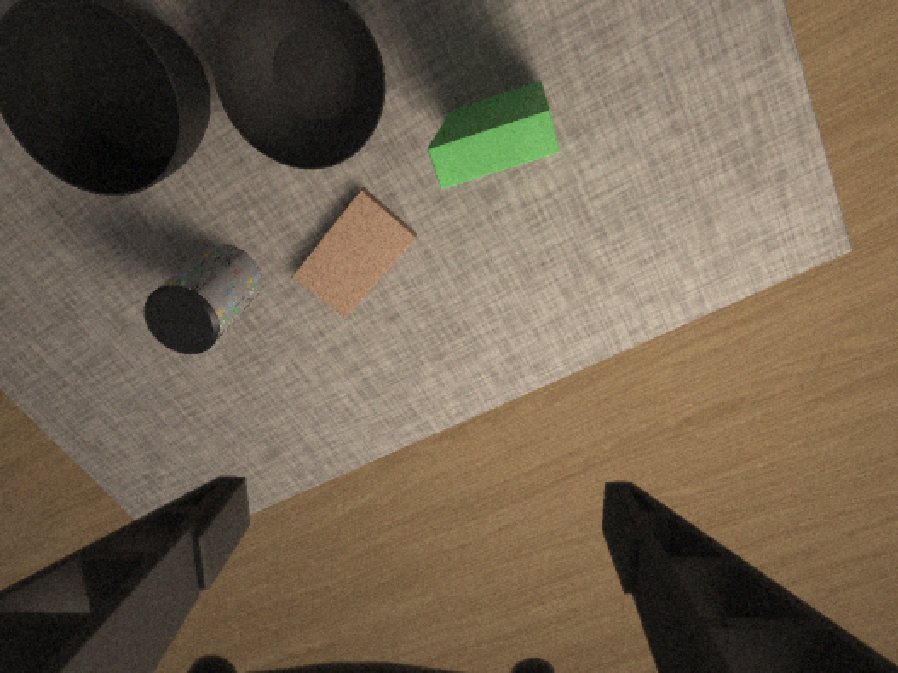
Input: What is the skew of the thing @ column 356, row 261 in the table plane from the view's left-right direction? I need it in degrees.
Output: 49
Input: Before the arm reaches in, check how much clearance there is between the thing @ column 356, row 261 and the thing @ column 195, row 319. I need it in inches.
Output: 1.4
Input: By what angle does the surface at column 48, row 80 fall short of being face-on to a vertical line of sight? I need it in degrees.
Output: 79
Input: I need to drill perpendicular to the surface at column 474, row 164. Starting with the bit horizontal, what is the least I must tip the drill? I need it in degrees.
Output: 90
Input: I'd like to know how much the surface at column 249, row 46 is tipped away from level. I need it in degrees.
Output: 45
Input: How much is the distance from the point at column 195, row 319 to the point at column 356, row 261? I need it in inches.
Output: 6.4
